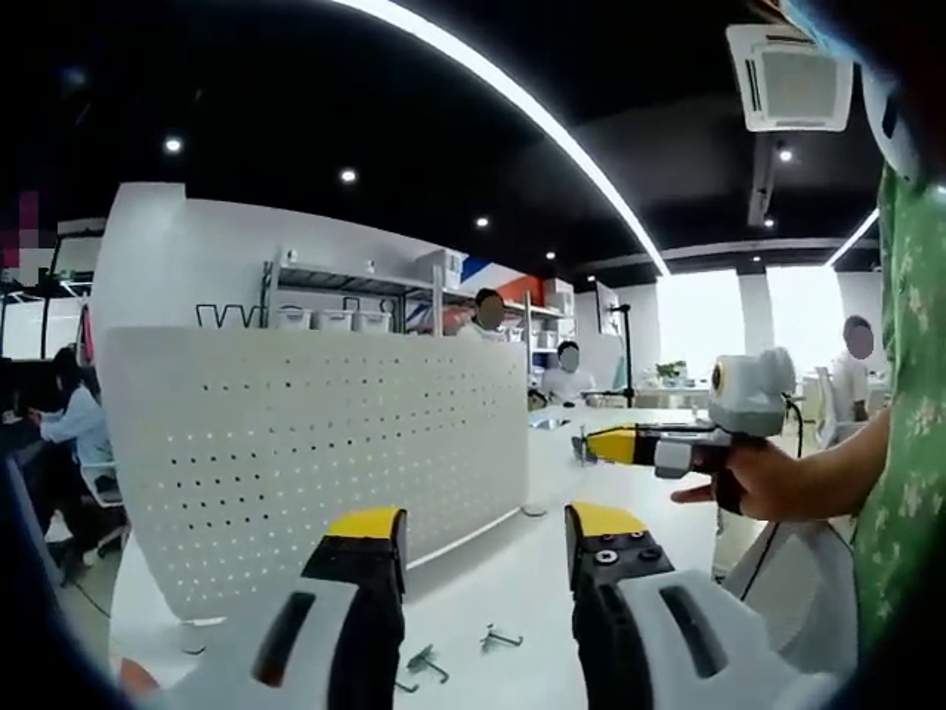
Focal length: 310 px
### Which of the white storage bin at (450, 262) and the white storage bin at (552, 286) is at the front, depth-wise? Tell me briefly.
The white storage bin at (450, 262).

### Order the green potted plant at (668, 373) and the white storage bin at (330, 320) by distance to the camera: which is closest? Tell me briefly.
Looks like the white storage bin.

